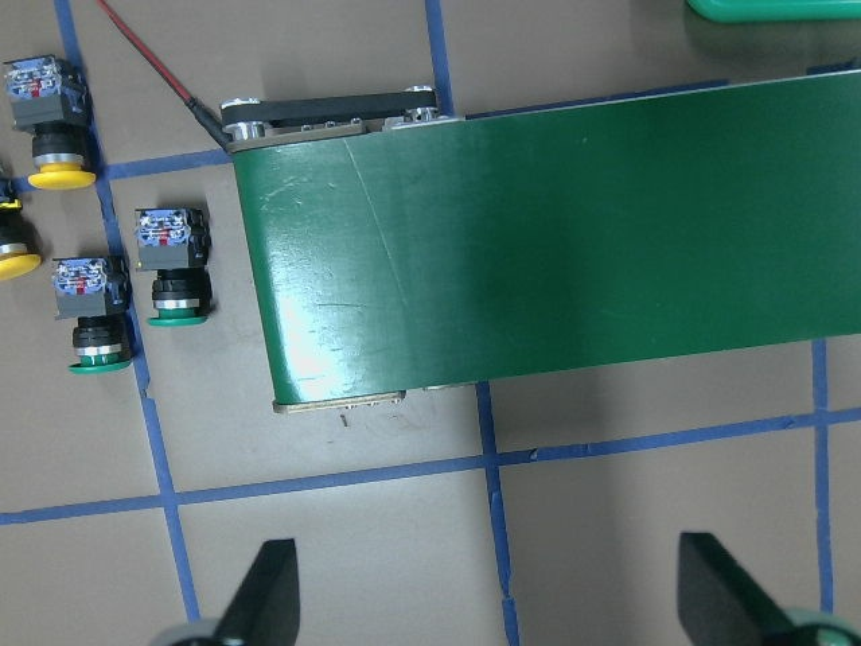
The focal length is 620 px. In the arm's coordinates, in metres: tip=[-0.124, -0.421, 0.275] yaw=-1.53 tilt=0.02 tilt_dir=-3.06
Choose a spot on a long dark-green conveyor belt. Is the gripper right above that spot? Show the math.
Long dark-green conveyor belt: pixel (565, 229)
Spot straight below the gripper: (457, 374)
Gap right in the picture ≈ 0.063 m
Gap up in the picture ≈ 0.083 m
Picture right, in the arm's axes = (cos(yaw), sin(yaw)) = (cos(-1.53), sin(-1.53)) = (0.041, -0.999)
Picture up, in the arm's axes = (-sin(yaw), cos(yaw)) = (0.999, 0.041)
Move = gap right * picture right + gap up * picture up = 0.063 * (0.041, -0.999) + 0.083 * (0.999, 0.041) = (0.086, -0.060) m
Target = tip + move = (-0.124, -0.421) + (0.086, -0.060) = (-0.038, -0.481) m
Length of the move = sqrt(0.086^2 + (-0.060)^2) = 0.105 m
Lined up (within 0.02 m)? 0.105 >= 0.02, so no
